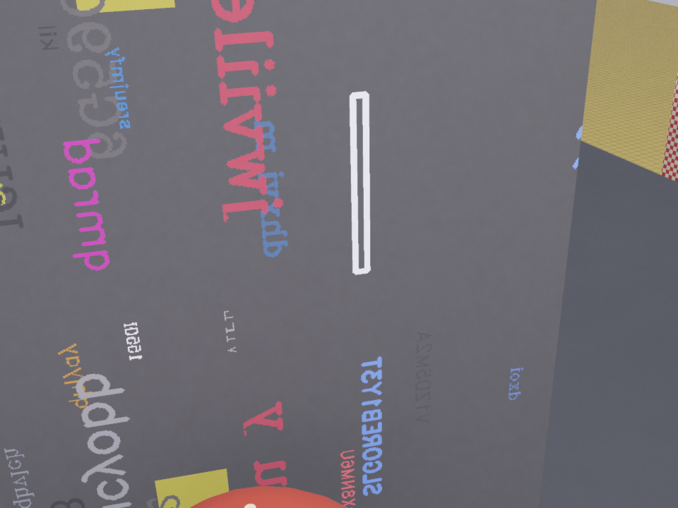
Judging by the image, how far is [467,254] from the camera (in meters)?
0.23

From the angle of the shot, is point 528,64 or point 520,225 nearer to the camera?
point 528,64

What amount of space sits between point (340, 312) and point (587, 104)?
11.825 feet

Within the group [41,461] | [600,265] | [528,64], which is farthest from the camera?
[600,265]

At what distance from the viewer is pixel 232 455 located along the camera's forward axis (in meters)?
0.25

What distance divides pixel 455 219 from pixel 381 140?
32mm

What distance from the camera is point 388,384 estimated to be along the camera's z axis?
247mm

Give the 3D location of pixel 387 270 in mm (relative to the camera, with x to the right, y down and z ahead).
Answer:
(13, 4, 229)

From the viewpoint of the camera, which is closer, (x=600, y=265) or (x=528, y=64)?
(x=528, y=64)

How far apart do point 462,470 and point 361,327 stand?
0.222ft

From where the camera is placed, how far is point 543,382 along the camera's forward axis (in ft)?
0.85

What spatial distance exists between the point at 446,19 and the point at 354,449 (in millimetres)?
129

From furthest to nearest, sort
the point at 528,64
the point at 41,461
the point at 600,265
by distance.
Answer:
the point at 600,265
the point at 41,461
the point at 528,64

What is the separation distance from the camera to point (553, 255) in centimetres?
23.9

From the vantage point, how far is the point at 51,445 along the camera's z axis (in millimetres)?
230

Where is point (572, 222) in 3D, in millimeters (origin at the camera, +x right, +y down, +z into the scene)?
(134, -18, 485)

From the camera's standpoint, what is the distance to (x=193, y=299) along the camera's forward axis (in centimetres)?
22.0

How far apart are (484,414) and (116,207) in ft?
0.42

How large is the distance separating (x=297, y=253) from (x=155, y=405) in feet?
0.19

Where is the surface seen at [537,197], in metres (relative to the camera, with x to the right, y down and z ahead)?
(0.054, -0.015, 0.229)

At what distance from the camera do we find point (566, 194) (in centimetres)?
23.1

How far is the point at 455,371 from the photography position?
250 mm

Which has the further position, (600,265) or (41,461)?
(600,265)
